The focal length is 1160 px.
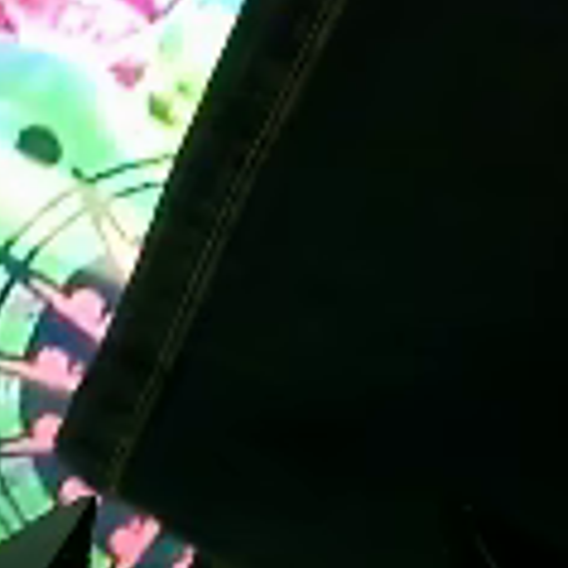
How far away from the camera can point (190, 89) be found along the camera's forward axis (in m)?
0.289

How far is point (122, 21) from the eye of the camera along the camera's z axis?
28.5 cm

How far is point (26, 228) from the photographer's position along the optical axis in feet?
1.019

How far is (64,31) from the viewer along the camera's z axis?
11.37 inches

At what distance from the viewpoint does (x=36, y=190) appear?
0.306 metres

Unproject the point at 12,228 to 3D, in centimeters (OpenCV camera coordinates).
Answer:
(-7.3, -1.5, 31.1)

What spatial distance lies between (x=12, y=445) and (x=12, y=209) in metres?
0.073

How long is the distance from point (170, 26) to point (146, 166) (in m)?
0.036

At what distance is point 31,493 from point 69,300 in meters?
0.065

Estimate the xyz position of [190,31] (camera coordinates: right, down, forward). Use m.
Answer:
(-0.023, -0.061, 0.284)

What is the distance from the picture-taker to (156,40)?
0.286m

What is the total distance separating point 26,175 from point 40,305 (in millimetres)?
37

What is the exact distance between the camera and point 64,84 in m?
0.294

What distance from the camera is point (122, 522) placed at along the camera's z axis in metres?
0.338

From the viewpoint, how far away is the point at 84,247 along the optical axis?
31.0 cm

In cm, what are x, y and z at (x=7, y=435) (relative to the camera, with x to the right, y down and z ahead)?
(-8.1, 4.4, 33.6)

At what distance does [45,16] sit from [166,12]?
31mm
